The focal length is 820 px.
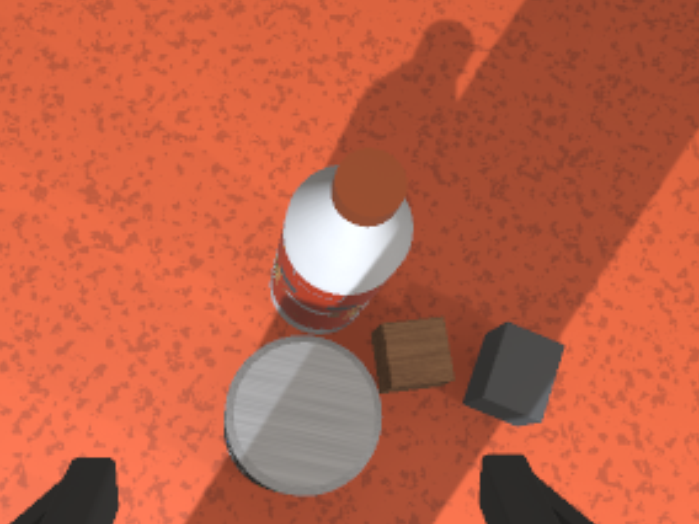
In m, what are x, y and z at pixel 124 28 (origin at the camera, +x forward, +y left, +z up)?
(0.534, 0.150, 0.156)

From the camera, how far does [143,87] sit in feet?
1.723

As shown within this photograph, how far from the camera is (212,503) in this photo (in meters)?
0.466

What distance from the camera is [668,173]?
56.7cm

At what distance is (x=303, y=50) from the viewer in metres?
0.549

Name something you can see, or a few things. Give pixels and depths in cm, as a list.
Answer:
- bottle (340,242): 35.6 cm
- block (412,355): 46.9 cm
- can (301,416): 37.8 cm

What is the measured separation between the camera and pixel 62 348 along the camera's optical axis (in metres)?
0.475

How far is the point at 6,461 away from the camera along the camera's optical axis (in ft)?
1.490

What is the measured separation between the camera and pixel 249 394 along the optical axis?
377 mm

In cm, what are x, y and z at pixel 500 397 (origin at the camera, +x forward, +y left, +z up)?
(46.6, -8.4, -7.6)

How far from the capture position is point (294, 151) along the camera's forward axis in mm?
529
